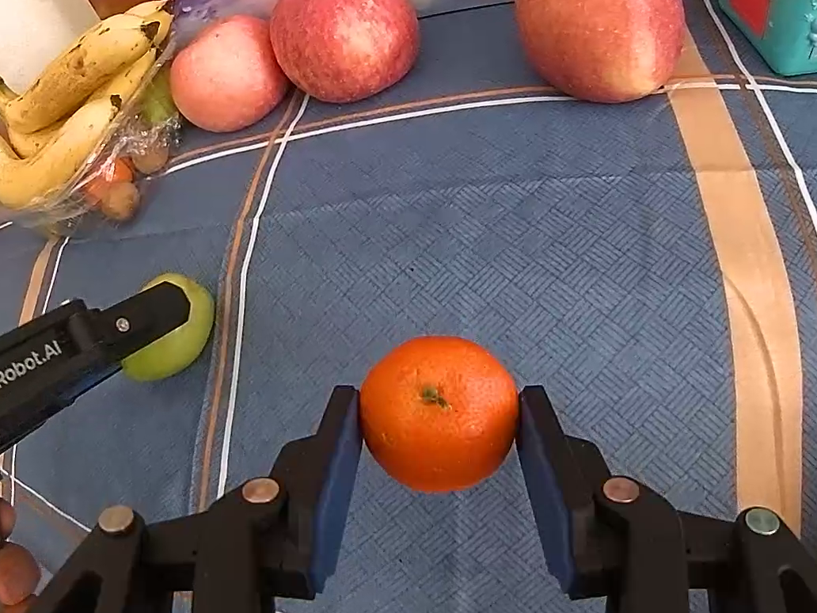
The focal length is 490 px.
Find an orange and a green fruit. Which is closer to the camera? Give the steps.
Orange: pixel (438, 401), depth ≈ 10.8 cm
Green fruit: pixel (169, 354), depth ≈ 18.6 cm
Comparison: 10.8 < 18.6
Closer: orange
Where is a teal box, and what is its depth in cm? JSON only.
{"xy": [803, 21], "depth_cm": 14.8}
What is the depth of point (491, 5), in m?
0.26
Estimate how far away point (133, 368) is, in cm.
18.5
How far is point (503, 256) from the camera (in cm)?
17.8
